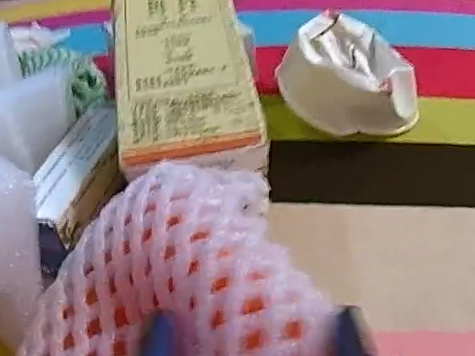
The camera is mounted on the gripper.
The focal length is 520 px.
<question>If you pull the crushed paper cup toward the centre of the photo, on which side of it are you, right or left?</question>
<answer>left</answer>
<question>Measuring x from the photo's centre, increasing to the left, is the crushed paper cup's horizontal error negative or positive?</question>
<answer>negative</answer>
